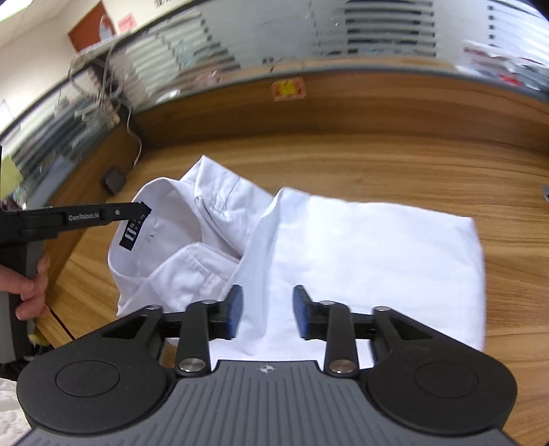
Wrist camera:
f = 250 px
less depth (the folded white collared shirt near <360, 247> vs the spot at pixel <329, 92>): The folded white collared shirt near <360, 247>.
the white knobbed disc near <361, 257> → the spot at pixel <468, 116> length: Not in this picture.
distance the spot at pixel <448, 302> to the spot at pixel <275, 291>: 7.8 inches.
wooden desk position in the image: <395, 165>
